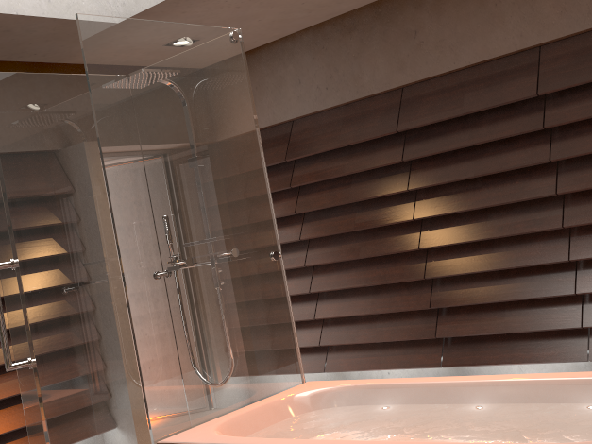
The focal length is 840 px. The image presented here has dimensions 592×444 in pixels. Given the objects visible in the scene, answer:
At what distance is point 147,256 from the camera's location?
3.41m

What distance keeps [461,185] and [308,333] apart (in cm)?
167

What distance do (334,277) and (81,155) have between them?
2149 mm

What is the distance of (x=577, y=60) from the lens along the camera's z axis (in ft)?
14.8

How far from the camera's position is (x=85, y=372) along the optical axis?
414 cm

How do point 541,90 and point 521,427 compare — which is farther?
point 541,90

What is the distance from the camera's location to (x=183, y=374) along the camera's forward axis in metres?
3.46

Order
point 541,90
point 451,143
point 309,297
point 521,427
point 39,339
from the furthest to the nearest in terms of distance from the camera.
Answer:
1. point 309,297
2. point 451,143
3. point 541,90
4. point 39,339
5. point 521,427

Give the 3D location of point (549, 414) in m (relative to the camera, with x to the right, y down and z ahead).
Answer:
(0.88, 0.67, 2.88)

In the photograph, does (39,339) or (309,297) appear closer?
(39,339)

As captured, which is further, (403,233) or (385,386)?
(403,233)

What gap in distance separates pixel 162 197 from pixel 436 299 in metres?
2.33

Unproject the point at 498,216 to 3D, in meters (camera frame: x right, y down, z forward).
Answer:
(1.21, -0.03, 4.94)

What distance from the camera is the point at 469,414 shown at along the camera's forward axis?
10.2 ft

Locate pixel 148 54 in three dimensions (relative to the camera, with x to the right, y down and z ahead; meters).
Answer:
(-0.62, -0.71, 3.56)

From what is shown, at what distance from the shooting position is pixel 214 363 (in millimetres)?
3583

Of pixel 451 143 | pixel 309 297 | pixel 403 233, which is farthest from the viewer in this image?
pixel 309 297

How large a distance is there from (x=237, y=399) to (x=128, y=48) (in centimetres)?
155

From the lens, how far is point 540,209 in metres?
4.75

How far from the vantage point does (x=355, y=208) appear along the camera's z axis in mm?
5665

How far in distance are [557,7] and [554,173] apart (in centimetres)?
93

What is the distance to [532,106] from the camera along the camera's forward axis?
4.72 meters

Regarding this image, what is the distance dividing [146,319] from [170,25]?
1.28 metres
